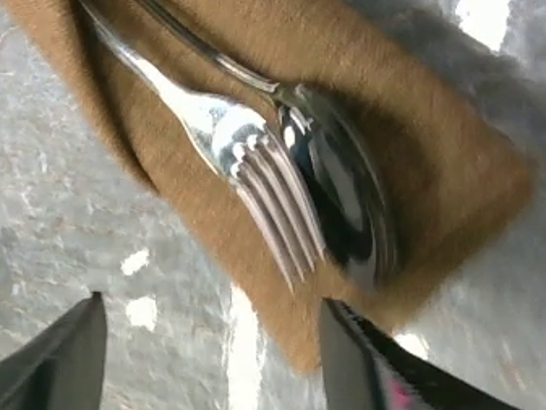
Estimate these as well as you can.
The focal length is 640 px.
depth from camera for pixel [67, 300]
a: 305mm
b: 172mm
-> a: 305mm
Please report the distance between the lens and pixel [57, 102].
a: 119mm
b: 248mm
c: 1087mm
d: 519mm
-> b: 248mm
is pixel [227, 380] further away than 100mm from cam
a: No
b: Yes
-> b: Yes
Is pixel [175, 138] farther from the camera than pixel [297, 195]?
a: Yes
b: No
-> a: Yes
What's the range from the camera to pixel [136, 313]?
a: 268mm
b: 182mm
-> a: 268mm
